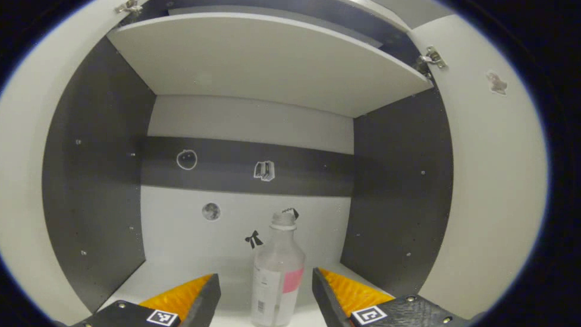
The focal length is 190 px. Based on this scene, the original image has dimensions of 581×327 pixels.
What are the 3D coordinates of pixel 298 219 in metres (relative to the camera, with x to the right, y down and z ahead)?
(0.020, 0.144, 0.414)

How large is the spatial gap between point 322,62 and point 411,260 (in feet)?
1.366

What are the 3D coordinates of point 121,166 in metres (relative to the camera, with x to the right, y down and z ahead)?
(-0.288, -0.002, 0.232)

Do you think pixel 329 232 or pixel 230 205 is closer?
pixel 230 205

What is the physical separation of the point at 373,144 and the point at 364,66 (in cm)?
21.6

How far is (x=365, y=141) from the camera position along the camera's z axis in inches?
17.78

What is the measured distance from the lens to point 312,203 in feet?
1.411

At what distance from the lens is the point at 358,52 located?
23.6 centimetres

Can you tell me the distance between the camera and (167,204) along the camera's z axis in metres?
0.321

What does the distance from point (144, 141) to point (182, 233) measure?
242 mm

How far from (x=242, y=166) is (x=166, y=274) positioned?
1.083 ft

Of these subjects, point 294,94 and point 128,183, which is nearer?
point 128,183

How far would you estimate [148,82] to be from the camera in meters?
0.272

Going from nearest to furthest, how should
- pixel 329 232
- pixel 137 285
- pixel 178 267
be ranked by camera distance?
pixel 137 285, pixel 178 267, pixel 329 232

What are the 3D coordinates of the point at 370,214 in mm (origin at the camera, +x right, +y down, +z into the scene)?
(188, 127, 399)

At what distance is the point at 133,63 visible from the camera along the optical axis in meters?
0.200

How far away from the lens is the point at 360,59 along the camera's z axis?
253mm

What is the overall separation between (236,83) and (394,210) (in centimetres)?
42.5

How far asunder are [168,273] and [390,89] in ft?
2.131

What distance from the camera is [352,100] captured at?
1.319 ft

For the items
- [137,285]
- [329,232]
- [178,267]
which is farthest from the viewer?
[329,232]

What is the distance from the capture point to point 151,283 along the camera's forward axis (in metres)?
0.221

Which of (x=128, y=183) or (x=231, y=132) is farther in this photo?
(x=231, y=132)
